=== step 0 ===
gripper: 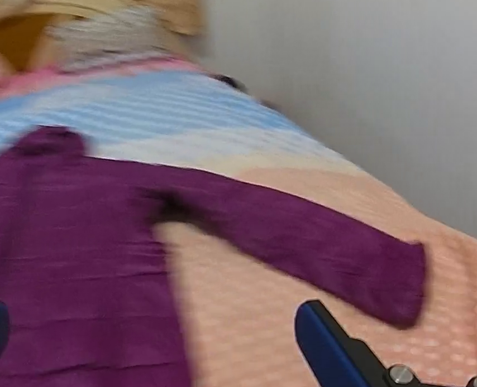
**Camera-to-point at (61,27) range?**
The camera is 1556 millimeters from the point at (61,27).

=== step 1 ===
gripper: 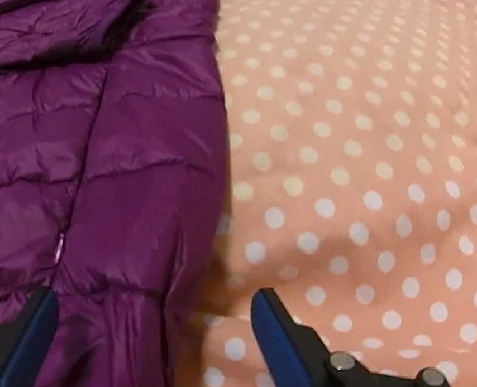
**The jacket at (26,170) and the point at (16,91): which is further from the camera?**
The point at (16,91) sits farther back.

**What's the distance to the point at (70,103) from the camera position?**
186 millimeters or so.

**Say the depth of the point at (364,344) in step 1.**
Approximately 117 millimeters.

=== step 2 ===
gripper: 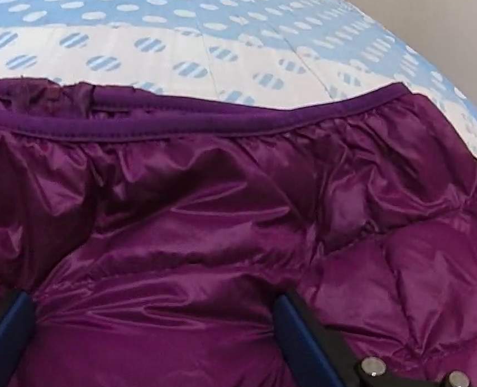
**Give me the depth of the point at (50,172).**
I'd say 98 millimeters.

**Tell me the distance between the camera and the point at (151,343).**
86 millimeters or so.

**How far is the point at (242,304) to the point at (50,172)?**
Best guess: 74 millimeters.

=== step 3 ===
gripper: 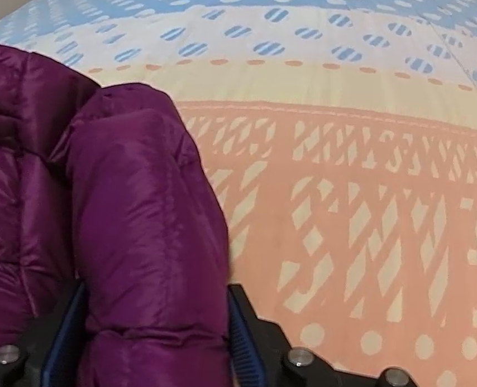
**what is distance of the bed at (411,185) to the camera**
It's about 176 millimeters away.

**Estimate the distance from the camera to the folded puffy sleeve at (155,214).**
That's 94 millimeters.

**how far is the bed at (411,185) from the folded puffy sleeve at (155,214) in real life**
Roughly 147 millimeters.

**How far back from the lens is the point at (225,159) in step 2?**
116 millimeters from the camera.

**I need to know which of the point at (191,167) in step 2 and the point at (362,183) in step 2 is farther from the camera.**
The point at (362,183) in step 2 is more distant.

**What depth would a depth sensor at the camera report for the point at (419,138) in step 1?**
168 millimeters from the camera.

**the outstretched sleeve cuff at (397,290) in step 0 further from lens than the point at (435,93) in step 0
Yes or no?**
no

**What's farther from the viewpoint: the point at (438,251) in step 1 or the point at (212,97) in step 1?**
The point at (212,97) in step 1 is further away.

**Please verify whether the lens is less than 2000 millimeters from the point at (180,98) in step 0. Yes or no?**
yes

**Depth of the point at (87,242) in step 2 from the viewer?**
The point at (87,242) in step 2 sits about 103 millimeters away.

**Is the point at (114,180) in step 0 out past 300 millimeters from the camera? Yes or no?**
yes

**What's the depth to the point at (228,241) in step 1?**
Around 147 millimeters.

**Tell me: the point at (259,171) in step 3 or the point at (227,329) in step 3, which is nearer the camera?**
The nearer one is the point at (227,329) in step 3.

